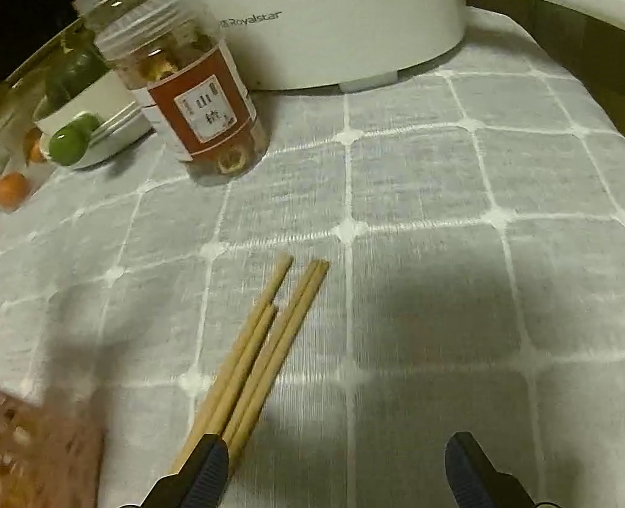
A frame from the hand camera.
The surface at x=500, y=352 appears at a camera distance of 13 cm.
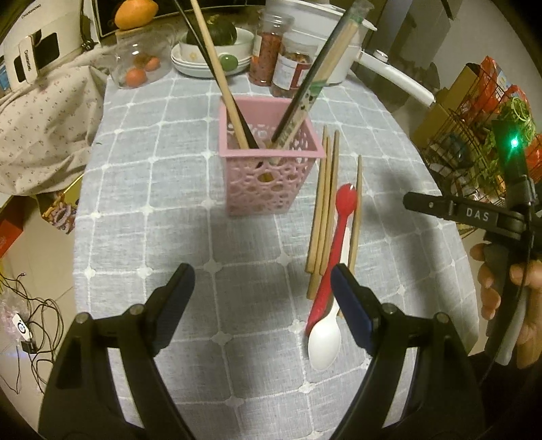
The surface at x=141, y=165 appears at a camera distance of 23 cm.
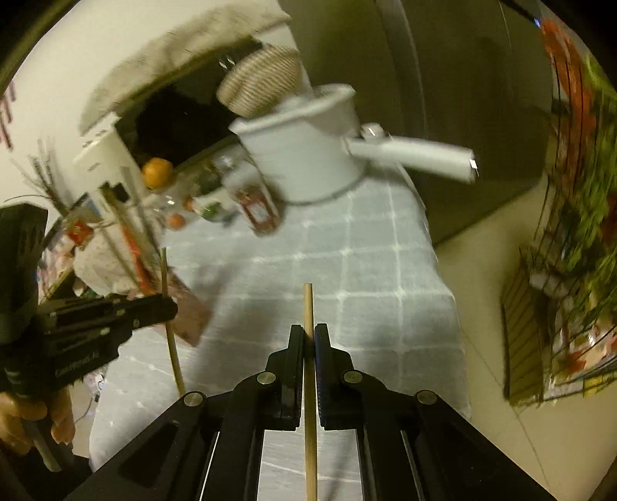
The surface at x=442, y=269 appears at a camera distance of 61 cm.
